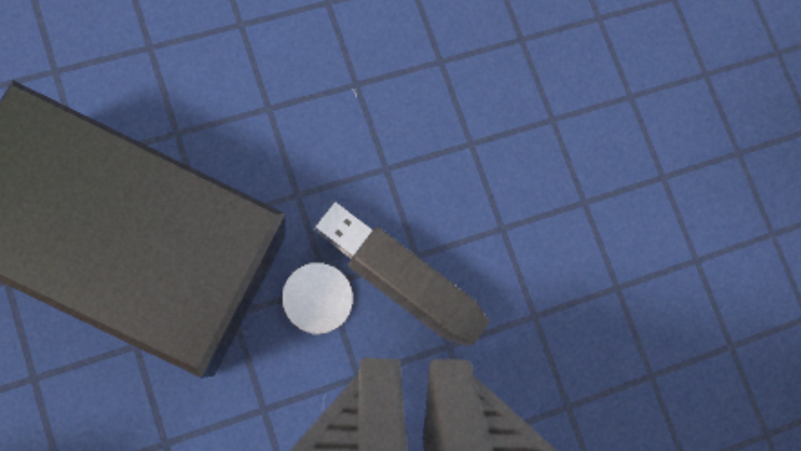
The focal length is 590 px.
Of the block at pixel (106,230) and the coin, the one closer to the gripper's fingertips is the coin.
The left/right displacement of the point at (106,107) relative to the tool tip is 76 mm to the left.
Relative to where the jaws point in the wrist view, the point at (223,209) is 22 mm up.
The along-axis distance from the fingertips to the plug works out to 42 mm.
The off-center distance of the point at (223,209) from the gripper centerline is 39 mm to the left.
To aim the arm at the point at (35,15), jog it 96 mm to the left and 53 mm up.
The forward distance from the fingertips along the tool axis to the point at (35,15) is 85 mm.
